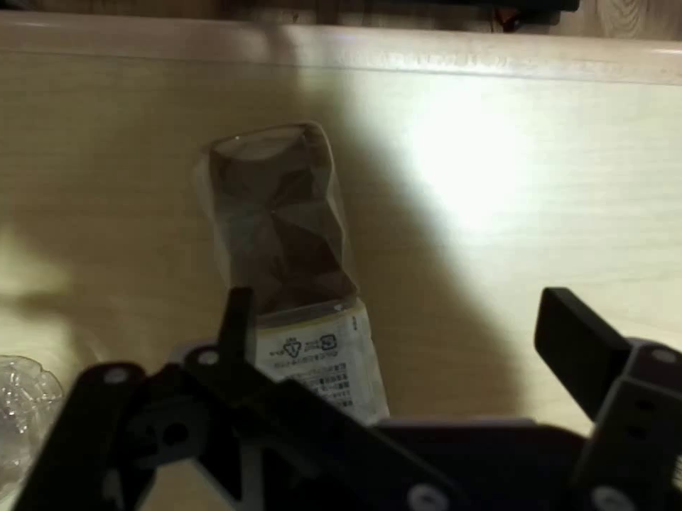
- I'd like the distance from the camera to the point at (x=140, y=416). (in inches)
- 4.0 in.
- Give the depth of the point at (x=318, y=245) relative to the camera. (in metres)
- 0.205 m.
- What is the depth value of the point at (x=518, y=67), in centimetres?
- 27.7 cm.
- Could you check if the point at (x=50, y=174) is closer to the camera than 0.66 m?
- Yep.
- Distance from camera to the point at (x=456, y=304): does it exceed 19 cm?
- Yep.
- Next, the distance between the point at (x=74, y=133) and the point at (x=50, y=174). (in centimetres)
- 2.7 cm.
